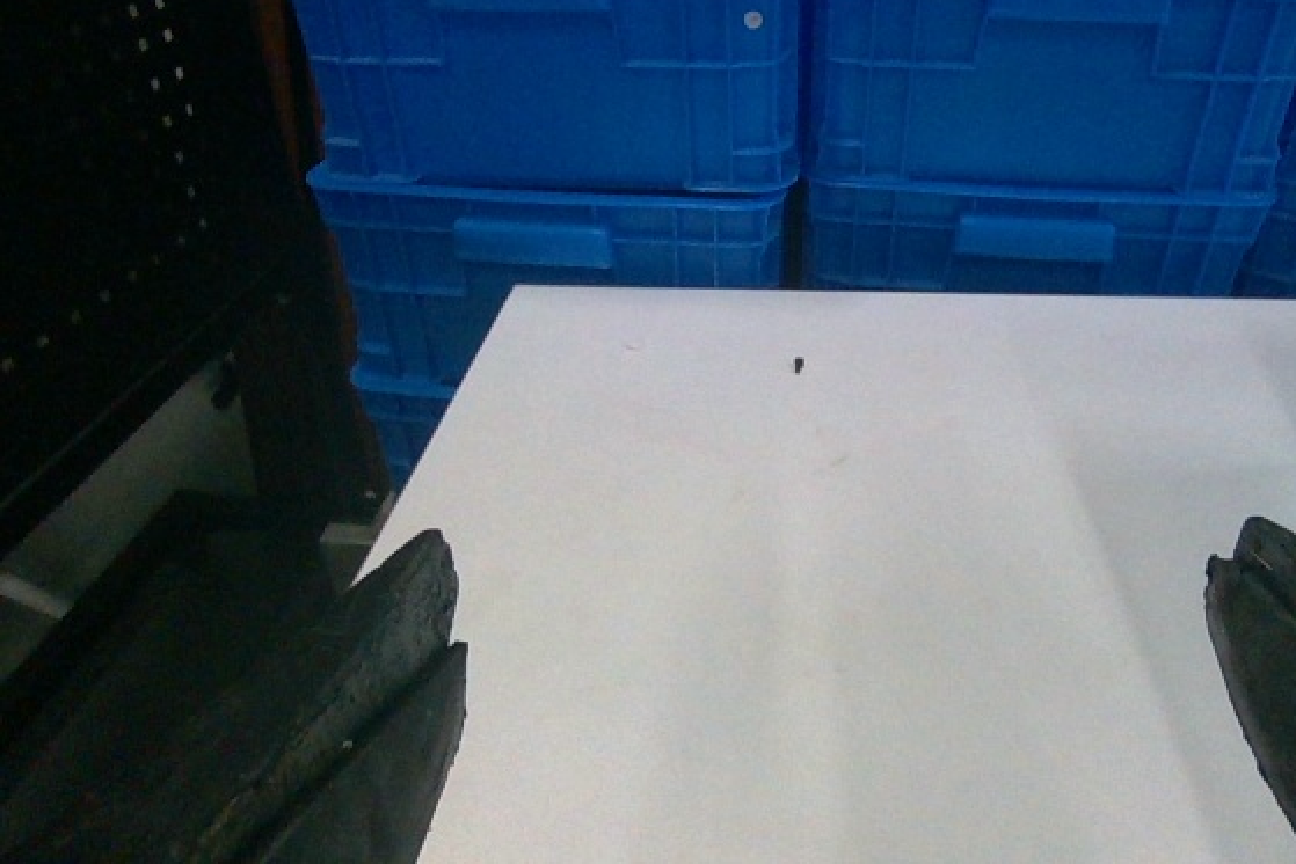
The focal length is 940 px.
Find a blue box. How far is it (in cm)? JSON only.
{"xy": [513, 28], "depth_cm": 54.2}
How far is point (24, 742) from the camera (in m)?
0.98
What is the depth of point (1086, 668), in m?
0.35
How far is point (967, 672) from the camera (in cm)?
34.8
